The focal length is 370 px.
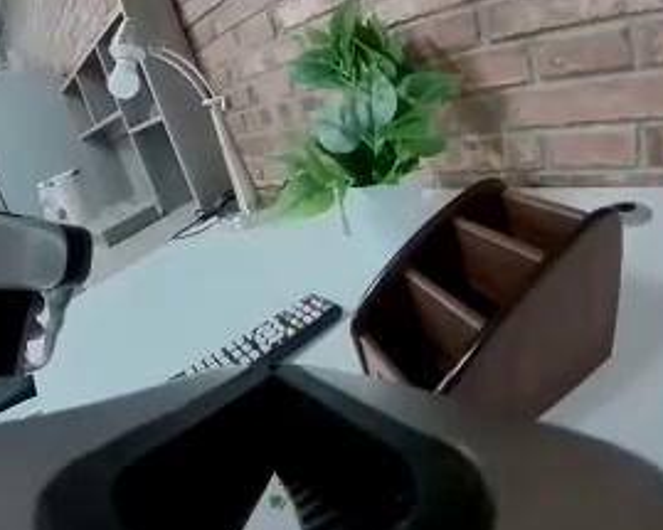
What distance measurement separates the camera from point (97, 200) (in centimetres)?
140.1

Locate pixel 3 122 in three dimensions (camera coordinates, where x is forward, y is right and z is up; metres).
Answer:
(1.290, -1.569, 0.626)

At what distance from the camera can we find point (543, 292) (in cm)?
18.5

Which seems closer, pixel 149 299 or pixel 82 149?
pixel 149 299

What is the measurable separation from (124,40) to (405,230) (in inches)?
19.48

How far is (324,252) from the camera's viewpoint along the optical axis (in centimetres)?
52.4

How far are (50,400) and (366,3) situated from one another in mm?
687

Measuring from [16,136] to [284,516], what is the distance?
200.3cm

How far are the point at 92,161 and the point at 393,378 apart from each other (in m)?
1.605

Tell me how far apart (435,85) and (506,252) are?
0.741 ft

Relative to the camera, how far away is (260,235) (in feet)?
2.115

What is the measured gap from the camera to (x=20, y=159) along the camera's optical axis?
1.383 meters

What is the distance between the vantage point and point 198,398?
0.087 m

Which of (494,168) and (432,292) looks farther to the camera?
(494,168)

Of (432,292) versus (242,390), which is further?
(432,292)

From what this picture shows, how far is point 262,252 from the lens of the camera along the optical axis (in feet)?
1.902

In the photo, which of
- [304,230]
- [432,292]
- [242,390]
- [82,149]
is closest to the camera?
[242,390]

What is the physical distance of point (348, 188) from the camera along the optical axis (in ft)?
1.368

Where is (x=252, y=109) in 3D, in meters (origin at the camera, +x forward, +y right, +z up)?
(0.763, -0.171, 0.342)

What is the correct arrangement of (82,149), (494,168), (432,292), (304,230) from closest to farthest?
(432,292), (494,168), (304,230), (82,149)

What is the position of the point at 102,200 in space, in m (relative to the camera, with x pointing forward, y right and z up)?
(1.414, -0.988, 0.249)

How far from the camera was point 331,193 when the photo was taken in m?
0.399

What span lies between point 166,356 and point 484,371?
0.342 m
